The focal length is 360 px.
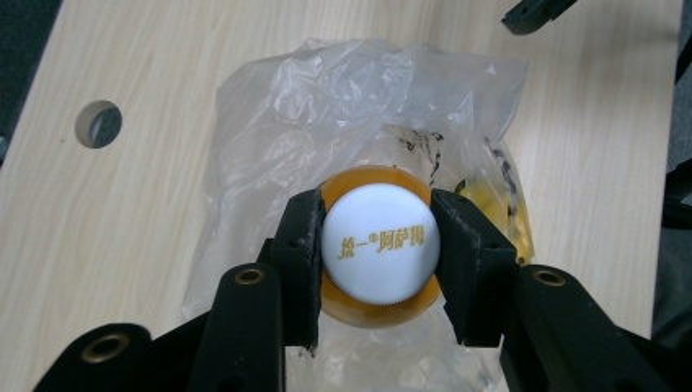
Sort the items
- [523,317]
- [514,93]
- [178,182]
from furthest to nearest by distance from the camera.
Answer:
[178,182] → [514,93] → [523,317]

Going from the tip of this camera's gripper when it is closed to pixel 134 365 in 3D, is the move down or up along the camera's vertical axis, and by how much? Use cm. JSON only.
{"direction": "down", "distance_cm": 1.7}

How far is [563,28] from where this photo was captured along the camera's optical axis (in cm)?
32.2

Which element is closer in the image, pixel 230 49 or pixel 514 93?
pixel 514 93

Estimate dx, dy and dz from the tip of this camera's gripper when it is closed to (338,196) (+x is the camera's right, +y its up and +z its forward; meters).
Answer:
(-0.012, 0.007, 0.004)

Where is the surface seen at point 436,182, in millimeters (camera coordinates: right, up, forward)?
(74, 12, 289)

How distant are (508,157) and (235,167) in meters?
0.193

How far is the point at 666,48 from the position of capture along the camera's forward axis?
0.313m

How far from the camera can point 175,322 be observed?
1.014 feet

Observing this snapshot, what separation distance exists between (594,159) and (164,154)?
0.388 m

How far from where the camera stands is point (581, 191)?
29.9cm

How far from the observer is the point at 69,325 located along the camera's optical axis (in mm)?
316

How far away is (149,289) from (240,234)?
0.134m

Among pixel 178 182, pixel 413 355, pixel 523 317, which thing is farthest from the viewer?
pixel 178 182

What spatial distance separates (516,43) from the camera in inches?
12.74

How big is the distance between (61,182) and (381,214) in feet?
1.233

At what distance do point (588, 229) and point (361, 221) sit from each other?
0.285 m

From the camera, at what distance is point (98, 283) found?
12.58 inches

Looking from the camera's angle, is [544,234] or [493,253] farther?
[544,234]

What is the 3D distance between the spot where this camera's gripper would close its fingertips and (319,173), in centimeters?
14.6

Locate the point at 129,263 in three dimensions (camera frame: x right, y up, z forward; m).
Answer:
(-0.197, -0.061, 0.320)

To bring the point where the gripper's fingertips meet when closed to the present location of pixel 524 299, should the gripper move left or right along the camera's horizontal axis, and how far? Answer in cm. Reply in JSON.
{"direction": "right", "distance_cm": 2.4}

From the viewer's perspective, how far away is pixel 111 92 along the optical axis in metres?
0.349

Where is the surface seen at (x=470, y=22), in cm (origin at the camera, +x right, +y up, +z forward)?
(11.7, 16.3, 33.0)

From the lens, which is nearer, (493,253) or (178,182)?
(493,253)

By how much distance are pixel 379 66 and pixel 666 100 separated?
25.9 cm

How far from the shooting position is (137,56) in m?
0.353
